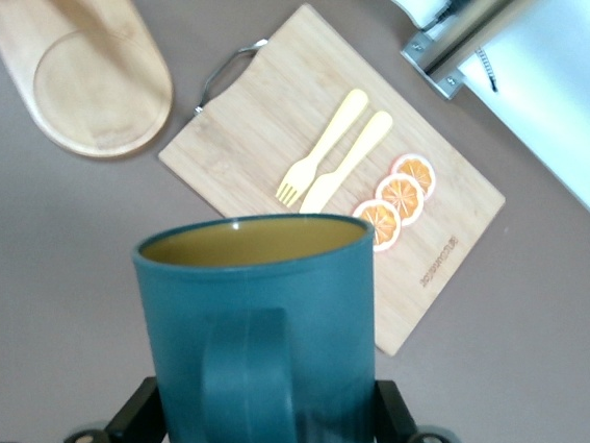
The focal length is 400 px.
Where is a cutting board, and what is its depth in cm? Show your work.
Position in the image: (82, 59)
Edges: (21, 94), (147, 31)
Apparent size = sqrt((147 - 21)**2 + (94 - 31)**2) = 141 px
Actual size ~ 13.8 cm
Distance = focal length * actual size / apparent size = 400 * 13.8 / 141 = 39.1 cm
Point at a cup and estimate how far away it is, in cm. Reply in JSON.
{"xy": [258, 302], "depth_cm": 10.3}
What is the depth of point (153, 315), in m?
0.115
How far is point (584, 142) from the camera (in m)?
0.549
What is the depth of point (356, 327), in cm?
11.9
